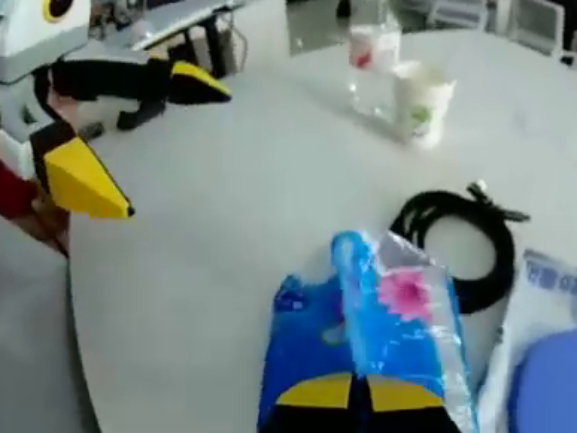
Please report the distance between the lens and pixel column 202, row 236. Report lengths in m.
0.275 m

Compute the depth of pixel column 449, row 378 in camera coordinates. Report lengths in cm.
11.5 cm

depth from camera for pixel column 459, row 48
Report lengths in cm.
61.6 cm

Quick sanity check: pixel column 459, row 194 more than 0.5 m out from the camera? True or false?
False

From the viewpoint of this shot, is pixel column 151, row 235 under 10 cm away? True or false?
False

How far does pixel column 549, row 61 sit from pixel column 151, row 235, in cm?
101.9 cm

